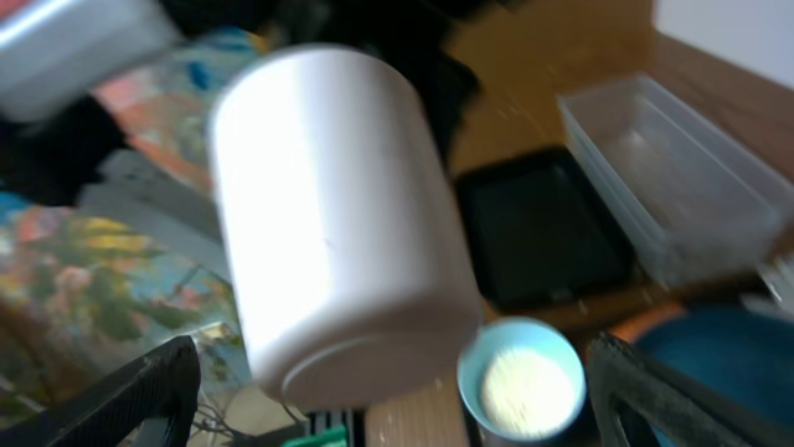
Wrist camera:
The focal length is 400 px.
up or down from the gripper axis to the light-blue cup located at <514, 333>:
Down.
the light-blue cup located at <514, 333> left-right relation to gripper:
Right.
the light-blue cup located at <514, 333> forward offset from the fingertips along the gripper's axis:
279 mm.
